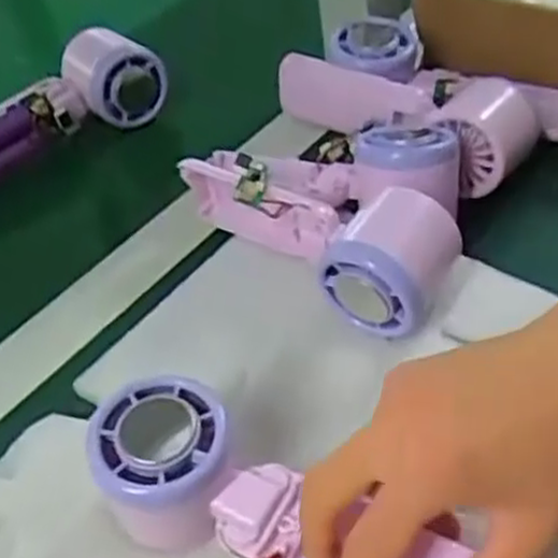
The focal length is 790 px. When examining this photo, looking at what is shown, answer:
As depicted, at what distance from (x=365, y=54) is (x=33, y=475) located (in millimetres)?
305

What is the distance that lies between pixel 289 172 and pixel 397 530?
10.77 inches

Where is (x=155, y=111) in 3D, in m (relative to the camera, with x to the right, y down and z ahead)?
(-0.086, -0.118, 0.575)

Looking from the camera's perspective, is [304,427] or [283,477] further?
[304,427]

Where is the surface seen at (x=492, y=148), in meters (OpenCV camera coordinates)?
(0.119, -0.072, 0.437)

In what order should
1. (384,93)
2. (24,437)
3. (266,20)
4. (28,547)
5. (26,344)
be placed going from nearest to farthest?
1. (28,547)
2. (24,437)
3. (26,344)
4. (384,93)
5. (266,20)

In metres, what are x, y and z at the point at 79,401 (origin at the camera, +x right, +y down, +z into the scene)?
(-0.100, 0.062, 0.408)

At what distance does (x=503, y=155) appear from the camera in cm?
43.6

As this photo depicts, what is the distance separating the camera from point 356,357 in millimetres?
389

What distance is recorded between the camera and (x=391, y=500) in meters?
0.261

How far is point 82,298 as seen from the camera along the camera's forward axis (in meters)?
0.463

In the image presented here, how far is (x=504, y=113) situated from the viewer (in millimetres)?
446

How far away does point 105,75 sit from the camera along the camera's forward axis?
0.549 metres

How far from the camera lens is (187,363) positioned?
0.423 m

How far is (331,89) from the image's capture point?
50.4cm

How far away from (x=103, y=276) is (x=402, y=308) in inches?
7.40

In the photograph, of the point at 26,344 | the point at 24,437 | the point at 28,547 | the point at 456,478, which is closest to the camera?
the point at 456,478

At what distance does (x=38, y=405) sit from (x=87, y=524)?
0.084 m

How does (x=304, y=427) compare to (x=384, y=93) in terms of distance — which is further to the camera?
(x=384, y=93)

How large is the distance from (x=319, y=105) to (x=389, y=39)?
62 millimetres

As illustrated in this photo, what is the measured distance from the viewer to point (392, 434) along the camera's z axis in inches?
11.03

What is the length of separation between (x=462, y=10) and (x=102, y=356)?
0.320 m
